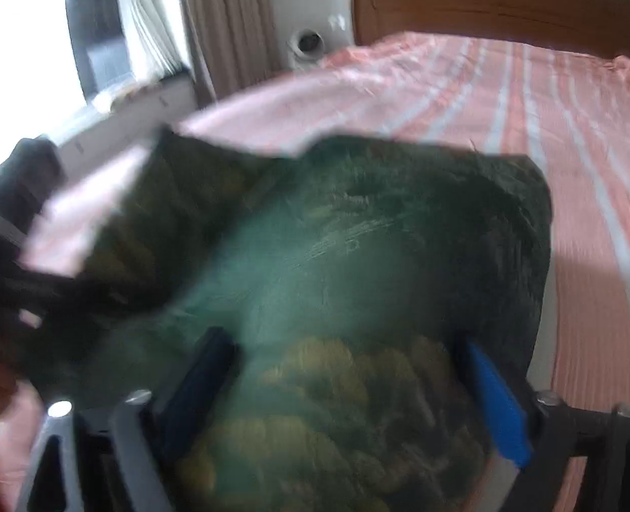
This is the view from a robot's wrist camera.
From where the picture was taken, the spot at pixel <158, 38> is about 1.72 m away.
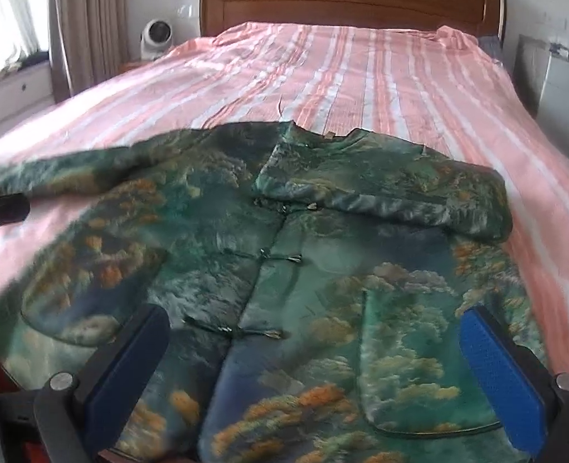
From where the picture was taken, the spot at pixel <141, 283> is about 0.32 m away.
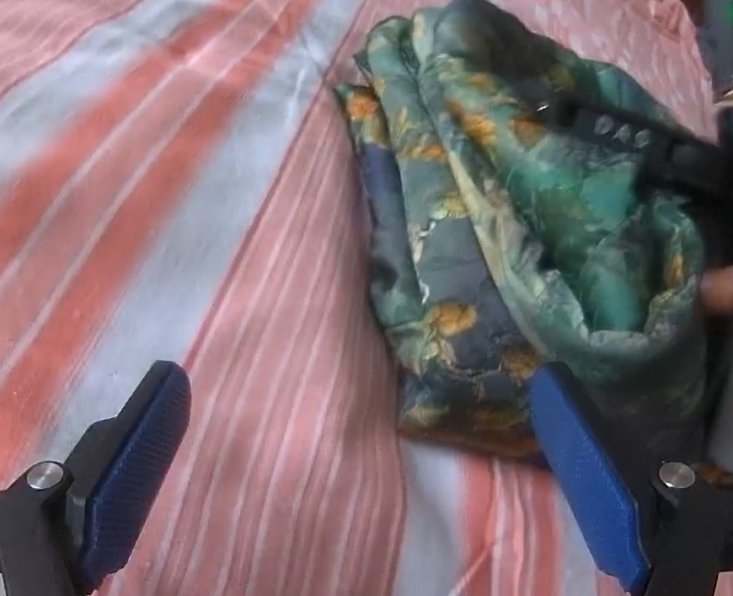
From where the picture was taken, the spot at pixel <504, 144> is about 0.18 m away.
